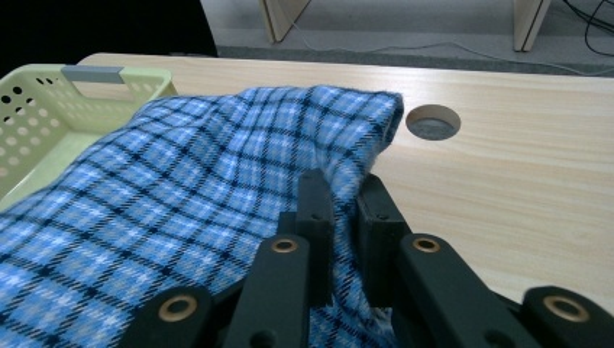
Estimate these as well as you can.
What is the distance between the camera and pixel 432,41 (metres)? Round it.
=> 1.54 metres
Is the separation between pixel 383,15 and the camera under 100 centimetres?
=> nope
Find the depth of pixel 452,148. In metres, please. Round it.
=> 0.28 metres
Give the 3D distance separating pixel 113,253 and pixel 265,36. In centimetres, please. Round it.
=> 192 centimetres
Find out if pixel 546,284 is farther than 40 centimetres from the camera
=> nope
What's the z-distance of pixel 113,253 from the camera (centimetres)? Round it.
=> 9 centimetres
